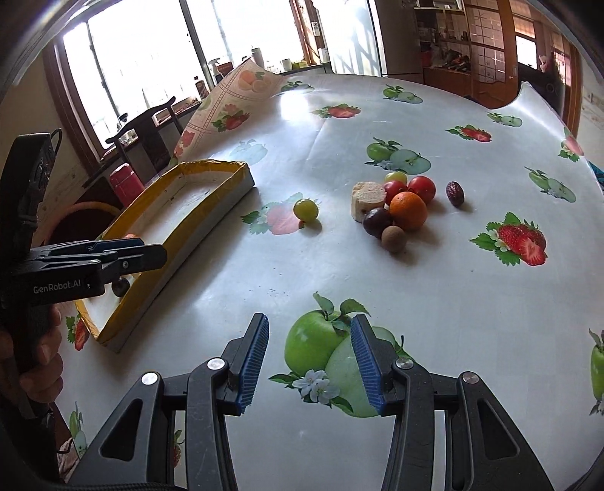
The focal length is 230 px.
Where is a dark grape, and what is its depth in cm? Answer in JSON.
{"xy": [121, 287], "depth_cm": 21.8}
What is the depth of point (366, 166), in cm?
27.7
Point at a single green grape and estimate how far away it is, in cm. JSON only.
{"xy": [305, 210], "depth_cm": 23.2}
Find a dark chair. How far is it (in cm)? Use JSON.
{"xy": [147, 132], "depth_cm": 89.6}
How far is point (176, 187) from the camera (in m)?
0.368
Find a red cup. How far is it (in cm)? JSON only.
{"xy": [127, 183], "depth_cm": 38.8}
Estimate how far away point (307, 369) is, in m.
0.137
